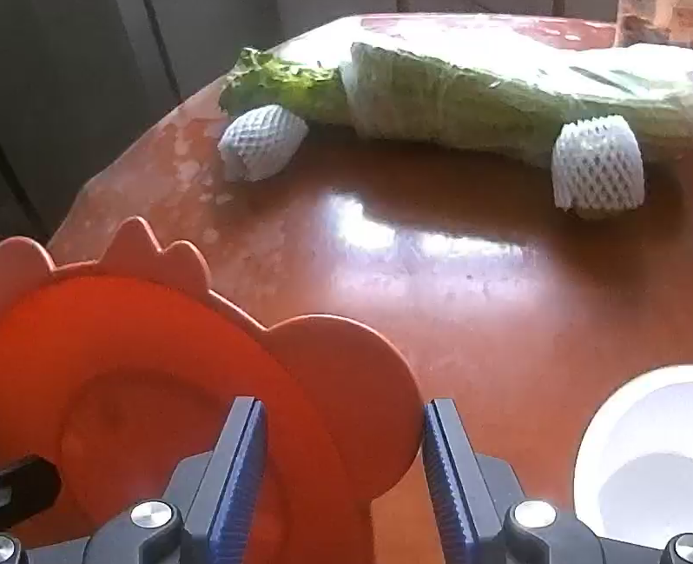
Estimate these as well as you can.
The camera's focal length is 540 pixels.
In this picture, how far from the camera is the spot at (309, 81) in mm? Use a full sentence.

The distance from the camera to the spot at (309, 81) is 405 millimeters.

Judging by depth only, is the spot at (4, 554) nearer to the viewer than the spot at (528, 109)?

Yep

How much larger is the depth of the spot at (416, 209) than that of the spot at (458, 549) in mm? Use a full sentence.

In this image, the spot at (416, 209) is behind the spot at (458, 549) by roughly 282 millimeters.

distance camera the spot at (553, 138)
(in mm) Use a full sentence.

The range from the camera to the spot at (553, 138) is 339 millimeters.

How far from the camera would you say the spot at (565, 55) is in mm? Use a full sentence.

From the lens, the spot at (565, 55) is about 362 millimeters away.

what is distance between the spot at (528, 109) and the spot at (458, 549)
(in mm) Use a full sentence.

The actual distance between the spot at (528, 109) and the spot at (458, 549) is close to 313 millimeters.

